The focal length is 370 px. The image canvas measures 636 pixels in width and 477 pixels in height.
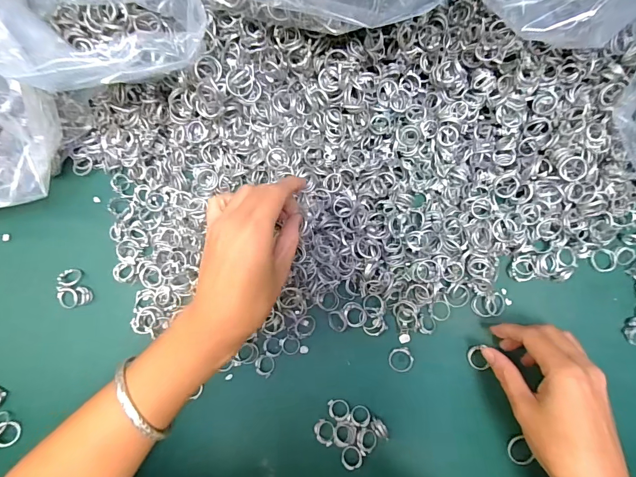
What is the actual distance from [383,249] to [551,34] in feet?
0.760

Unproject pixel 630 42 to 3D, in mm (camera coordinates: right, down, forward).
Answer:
(272, -171, 331)

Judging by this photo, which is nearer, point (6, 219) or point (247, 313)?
point (247, 313)

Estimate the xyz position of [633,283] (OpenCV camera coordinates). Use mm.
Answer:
(299, 42, 360)

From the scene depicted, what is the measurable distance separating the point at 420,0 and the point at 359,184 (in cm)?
15.9

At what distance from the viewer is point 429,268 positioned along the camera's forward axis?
0.354 m

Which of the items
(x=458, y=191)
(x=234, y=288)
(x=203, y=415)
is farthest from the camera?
(x=458, y=191)

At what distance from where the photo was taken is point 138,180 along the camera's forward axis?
0.378 meters

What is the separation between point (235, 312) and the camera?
0.817 feet

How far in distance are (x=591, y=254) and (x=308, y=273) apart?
0.895 feet

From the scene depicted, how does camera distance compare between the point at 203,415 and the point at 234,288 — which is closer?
the point at 234,288

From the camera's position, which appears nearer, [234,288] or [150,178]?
[234,288]

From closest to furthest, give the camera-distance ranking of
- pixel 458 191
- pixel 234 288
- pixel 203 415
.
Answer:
pixel 234 288 → pixel 203 415 → pixel 458 191

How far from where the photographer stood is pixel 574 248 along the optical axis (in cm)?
36.5

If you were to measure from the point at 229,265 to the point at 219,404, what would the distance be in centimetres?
16.6

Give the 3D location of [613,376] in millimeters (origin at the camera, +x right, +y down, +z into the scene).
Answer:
(271, 127, 347)

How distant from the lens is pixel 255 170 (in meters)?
0.361

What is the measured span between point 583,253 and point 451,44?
0.234 m

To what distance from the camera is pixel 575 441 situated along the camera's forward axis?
0.246 metres

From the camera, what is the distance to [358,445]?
0.329m

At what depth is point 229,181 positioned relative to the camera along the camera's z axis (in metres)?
0.373

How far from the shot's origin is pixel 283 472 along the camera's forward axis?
327mm

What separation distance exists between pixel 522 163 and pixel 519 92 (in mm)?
64
